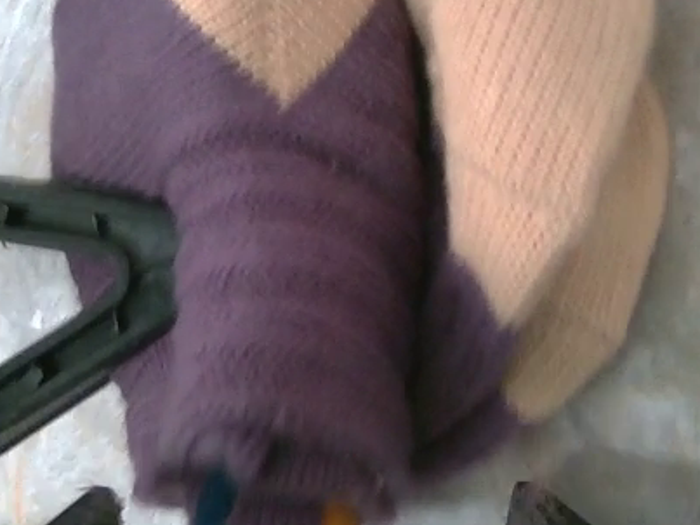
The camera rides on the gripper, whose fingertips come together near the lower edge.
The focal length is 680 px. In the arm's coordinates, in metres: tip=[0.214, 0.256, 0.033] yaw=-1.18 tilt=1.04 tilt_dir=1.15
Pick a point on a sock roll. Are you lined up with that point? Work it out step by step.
Sock roll: pixel (277, 256)
Spot straight below the gripper: (314, 522)
Error right in the image ≈ 0.012 m (as if seen from straight overhead; perspective puts the point's pixel left of the landing spot)
Error up in the image ≈ 0.034 m
Image right, in the arm's axes = (cos(yaw), sin(yaw)) = (cos(-1.18), sin(-1.18)) = (0.381, -0.925)
Image up, in the arm's axes = (-sin(yaw), cos(yaw)) = (0.925, 0.381)
Move = error right × image right + error up × image up = 0.012 × (0.381, -0.925) + 0.034 × (0.925, 0.381) = (0.036, 0.002) m
New position = tip + move = (0.214, 0.256) + (0.036, 0.002) = (0.250, 0.258) m
Distance to move = √(0.036² + 0.002²) = 0.036 m
Lined up (within 0.02 m)? 0.036 ≥ 0.02, so no
